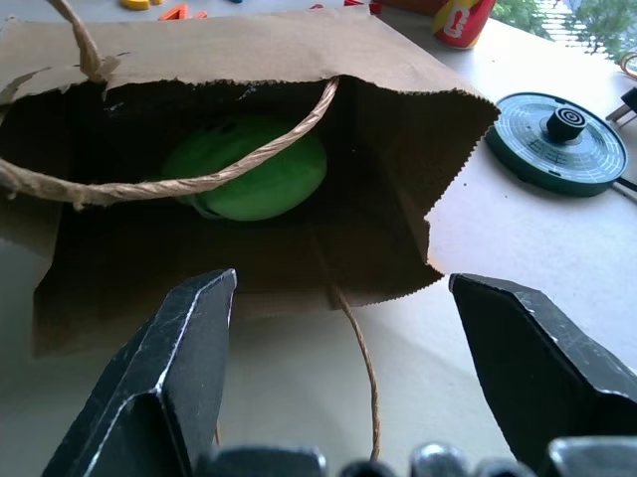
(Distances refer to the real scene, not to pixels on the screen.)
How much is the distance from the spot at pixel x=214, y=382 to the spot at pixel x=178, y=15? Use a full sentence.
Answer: From the spot at pixel x=214, y=382 to the spot at pixel x=178, y=15 it is 377 mm.
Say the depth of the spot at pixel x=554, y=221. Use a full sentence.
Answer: The spot at pixel x=554, y=221 lies at roughly 282 mm from the camera.
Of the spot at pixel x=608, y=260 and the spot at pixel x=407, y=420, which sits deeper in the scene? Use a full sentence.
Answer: Of the spot at pixel x=608, y=260 and the spot at pixel x=407, y=420, the more distant from the viewpoint is the spot at pixel x=608, y=260.
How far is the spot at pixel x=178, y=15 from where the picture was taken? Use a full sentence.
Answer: The range from the camera to the spot at pixel x=178, y=15 is 355 mm.
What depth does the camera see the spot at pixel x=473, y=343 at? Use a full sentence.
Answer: From where the picture was taken, the spot at pixel x=473, y=343 is about 94 mm away.
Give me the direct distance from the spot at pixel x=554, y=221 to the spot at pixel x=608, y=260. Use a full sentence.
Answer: The distance separating the spot at pixel x=554, y=221 and the spot at pixel x=608, y=260 is roughly 43 mm.
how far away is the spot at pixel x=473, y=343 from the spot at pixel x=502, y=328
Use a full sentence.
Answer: The estimated distance from the spot at pixel x=473, y=343 to the spot at pixel x=502, y=328 is 16 mm.
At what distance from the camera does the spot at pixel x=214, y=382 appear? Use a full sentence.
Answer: The camera sees the spot at pixel x=214, y=382 at a depth of 78 mm.
